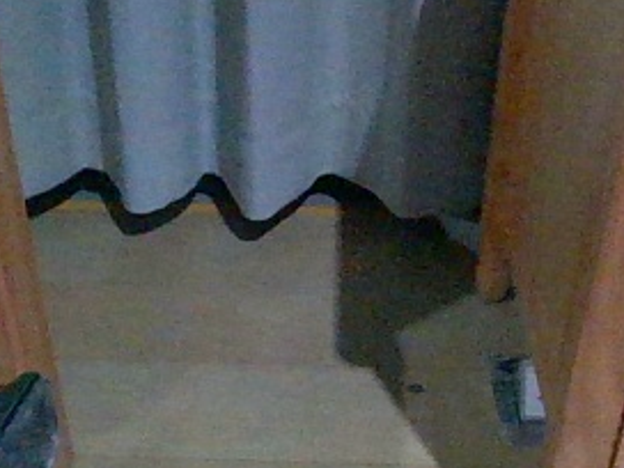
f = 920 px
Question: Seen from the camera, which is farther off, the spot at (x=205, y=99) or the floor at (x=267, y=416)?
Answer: spot at (x=205, y=99)

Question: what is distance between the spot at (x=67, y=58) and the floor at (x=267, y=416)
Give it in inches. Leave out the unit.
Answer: 18.1

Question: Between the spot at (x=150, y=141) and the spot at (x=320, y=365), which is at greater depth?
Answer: spot at (x=150, y=141)

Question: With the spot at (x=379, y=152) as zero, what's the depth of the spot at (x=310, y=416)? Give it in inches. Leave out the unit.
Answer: -8.7

